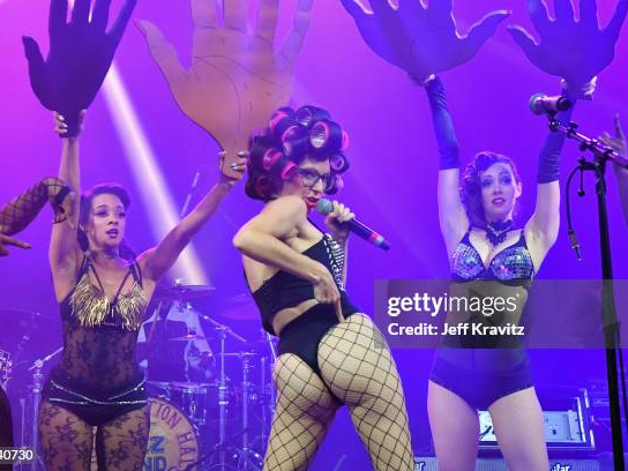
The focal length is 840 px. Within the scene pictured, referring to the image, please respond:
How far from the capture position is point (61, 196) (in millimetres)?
4245

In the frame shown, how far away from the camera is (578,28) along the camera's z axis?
429cm

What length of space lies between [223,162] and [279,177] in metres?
0.79

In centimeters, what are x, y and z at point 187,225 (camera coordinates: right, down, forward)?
(-65, -5, 427)

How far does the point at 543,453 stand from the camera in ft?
12.7

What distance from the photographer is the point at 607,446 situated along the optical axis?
13.5 feet

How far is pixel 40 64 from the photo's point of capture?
172 inches

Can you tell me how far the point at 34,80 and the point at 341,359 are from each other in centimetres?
243

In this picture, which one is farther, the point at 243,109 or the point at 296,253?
the point at 243,109

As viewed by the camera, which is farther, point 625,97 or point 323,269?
point 625,97

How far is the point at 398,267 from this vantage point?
426cm

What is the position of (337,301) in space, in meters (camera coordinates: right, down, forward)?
(0.09, 0.25, 3.20)

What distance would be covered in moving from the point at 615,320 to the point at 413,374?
125cm

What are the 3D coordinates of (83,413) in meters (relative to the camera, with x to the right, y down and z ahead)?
(-1.09, 0.85, 3.97)

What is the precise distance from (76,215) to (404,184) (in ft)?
5.51

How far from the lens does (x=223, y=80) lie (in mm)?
4385

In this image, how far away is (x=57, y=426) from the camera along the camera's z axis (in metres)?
3.95

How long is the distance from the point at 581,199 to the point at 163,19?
240 centimetres

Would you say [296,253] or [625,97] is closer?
[296,253]

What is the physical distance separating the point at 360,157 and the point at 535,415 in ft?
5.10

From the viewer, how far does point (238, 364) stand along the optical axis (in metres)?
4.21
